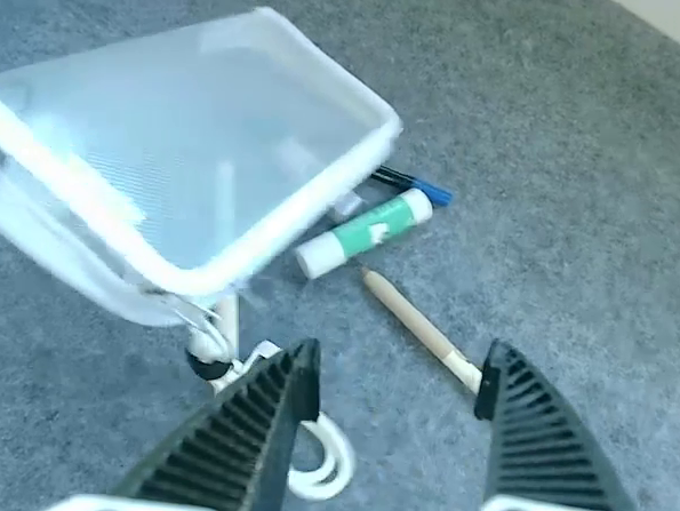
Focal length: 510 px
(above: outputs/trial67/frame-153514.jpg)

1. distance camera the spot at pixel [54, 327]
27.1 centimeters
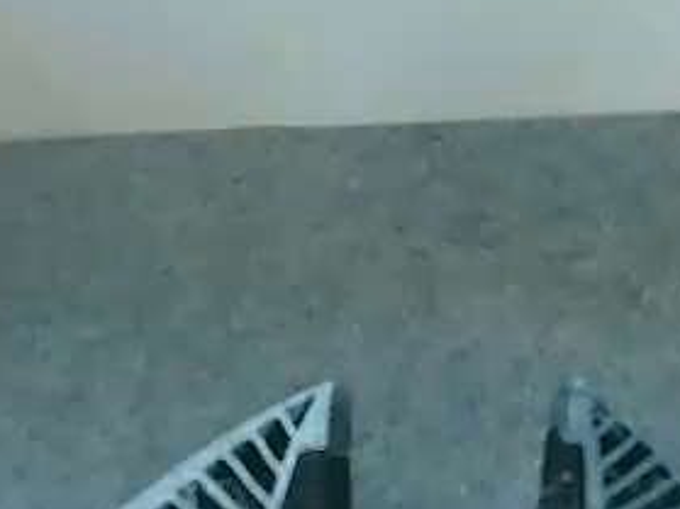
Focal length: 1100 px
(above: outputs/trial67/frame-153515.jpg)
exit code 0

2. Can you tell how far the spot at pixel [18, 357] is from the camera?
50.2 centimeters
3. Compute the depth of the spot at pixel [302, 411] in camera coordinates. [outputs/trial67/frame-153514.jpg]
11.9 centimeters
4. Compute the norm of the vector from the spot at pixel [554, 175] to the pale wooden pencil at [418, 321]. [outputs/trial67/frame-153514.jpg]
14.8 centimeters
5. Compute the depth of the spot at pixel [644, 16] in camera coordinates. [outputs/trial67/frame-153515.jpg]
42.7 centimeters
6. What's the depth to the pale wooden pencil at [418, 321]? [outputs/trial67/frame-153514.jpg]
28.6 centimeters
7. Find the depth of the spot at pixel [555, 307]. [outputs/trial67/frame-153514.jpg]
30.9 centimeters
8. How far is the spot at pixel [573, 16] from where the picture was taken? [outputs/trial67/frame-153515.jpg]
43.7 centimeters
